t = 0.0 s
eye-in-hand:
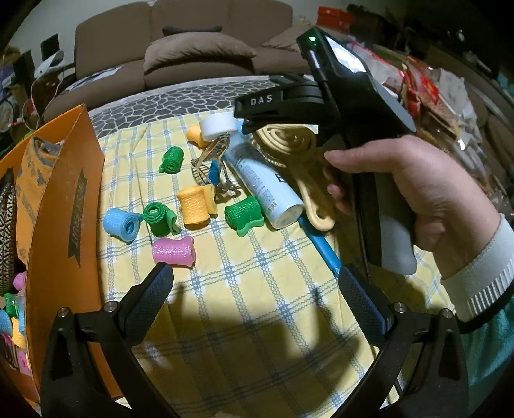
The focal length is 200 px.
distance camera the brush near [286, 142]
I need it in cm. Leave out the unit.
22.3

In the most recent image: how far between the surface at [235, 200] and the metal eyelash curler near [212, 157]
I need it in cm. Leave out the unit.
5.0

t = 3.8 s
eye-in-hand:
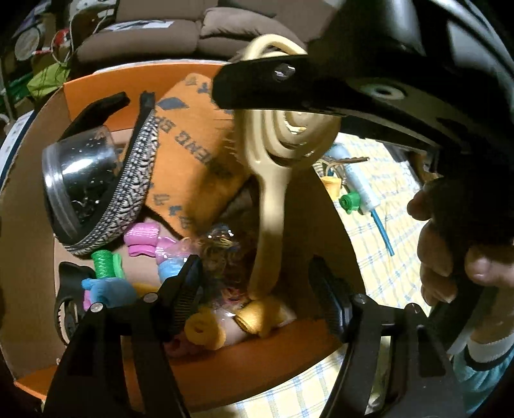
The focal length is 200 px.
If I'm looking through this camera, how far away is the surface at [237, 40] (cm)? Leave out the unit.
64.7

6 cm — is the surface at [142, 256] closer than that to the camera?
no

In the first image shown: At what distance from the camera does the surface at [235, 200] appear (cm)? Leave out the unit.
19.6

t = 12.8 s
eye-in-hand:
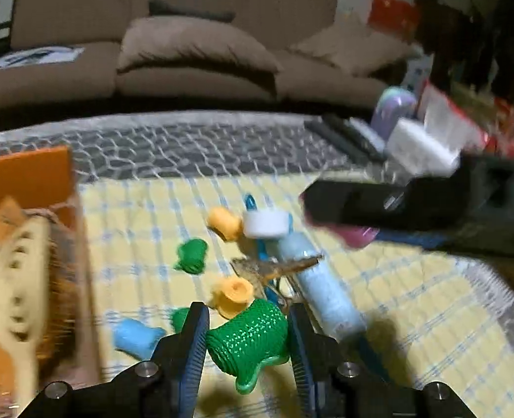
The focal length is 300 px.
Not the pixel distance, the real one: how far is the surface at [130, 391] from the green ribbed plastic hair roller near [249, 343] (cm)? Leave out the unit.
5.3

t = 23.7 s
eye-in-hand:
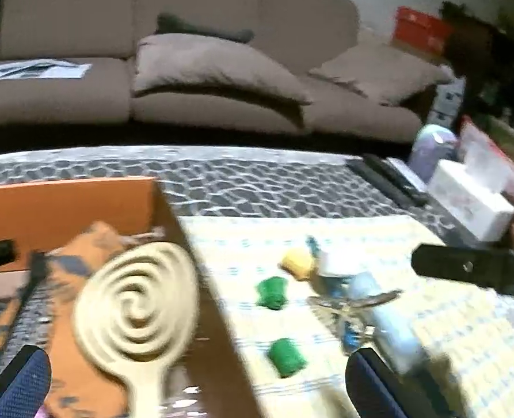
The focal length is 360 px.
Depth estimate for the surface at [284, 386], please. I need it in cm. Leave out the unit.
25.5

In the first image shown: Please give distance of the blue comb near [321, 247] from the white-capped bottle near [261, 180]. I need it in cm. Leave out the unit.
8.1

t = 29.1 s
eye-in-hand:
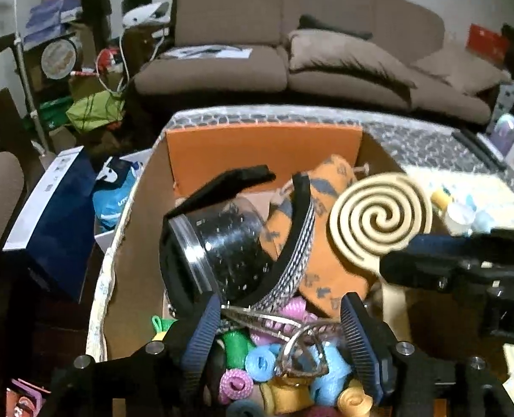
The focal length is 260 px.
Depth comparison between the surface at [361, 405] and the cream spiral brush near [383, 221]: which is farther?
cream spiral brush near [383, 221]

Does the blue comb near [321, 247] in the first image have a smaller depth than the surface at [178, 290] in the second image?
no

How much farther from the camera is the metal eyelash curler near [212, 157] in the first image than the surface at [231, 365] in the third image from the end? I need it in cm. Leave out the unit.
6.1

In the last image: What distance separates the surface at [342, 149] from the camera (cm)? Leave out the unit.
29.2

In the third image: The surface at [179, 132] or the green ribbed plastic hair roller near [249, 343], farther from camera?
surface at [179, 132]

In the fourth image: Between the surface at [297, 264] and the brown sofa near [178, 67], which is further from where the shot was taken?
brown sofa near [178, 67]

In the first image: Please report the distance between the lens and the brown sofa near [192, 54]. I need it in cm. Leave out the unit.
65.0

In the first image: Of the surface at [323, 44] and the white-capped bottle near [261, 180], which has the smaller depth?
surface at [323, 44]

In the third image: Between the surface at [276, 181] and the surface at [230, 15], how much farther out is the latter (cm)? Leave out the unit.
72.9

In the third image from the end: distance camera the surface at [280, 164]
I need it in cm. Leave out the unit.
45.9

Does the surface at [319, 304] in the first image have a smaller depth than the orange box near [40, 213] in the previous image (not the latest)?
yes

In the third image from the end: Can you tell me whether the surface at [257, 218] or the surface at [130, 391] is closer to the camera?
surface at [130, 391]

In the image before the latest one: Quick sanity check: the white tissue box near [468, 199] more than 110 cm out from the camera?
no

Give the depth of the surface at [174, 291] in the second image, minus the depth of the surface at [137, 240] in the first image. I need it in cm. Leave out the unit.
-7.4

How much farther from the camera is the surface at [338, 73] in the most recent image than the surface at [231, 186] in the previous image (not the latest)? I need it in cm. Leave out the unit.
35.1

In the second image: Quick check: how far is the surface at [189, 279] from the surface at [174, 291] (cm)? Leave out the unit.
1.4

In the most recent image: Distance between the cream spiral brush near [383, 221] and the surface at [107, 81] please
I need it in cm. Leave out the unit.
117.1

